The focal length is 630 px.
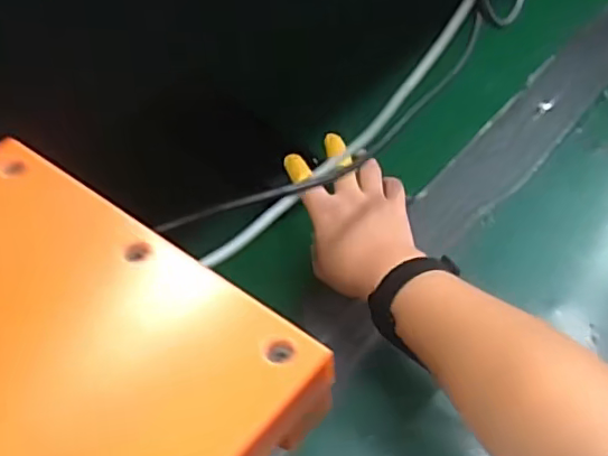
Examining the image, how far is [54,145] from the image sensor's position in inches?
38.64

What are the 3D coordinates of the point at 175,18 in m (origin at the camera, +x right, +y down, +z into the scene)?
(-0.173, -0.295, 1.002)

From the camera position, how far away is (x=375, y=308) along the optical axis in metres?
0.47

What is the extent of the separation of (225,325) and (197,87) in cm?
86.3

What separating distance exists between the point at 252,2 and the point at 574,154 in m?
0.57

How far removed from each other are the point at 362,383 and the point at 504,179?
296mm

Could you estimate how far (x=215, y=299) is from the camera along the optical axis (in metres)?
0.17

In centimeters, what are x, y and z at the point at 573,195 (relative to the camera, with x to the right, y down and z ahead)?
(31.0, -3.6, 67.8)

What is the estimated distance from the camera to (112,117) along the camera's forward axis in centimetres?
102.3

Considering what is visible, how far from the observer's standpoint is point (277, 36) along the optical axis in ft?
3.50

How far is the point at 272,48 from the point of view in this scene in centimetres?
105.3

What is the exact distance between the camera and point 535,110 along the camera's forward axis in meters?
0.77

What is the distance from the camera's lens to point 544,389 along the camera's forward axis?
1.054ft

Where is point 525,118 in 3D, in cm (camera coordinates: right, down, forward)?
(27.7, -13.2, 75.4)

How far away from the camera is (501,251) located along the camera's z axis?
0.62 m
